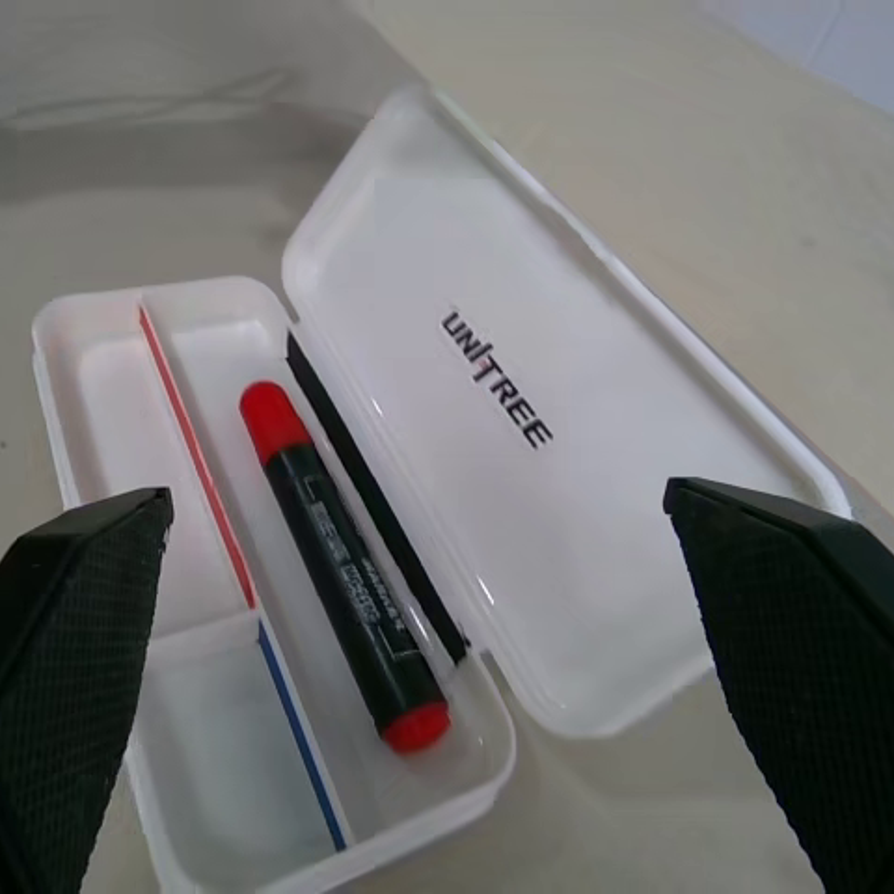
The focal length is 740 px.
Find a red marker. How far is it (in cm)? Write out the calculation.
Location: (341, 561)
Edge pixels: (311, 580), (368, 552)
Span in pixels = √((368 − 311)² + (580 − 552)²) = 64 px
Real span ≈ 1.7 cm
Distance = focal length × real span / span in pixels = 740 × 1.7 / 64 = 19.7 cm
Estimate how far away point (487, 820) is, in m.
0.18
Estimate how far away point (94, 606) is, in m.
0.08
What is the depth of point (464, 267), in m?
0.21
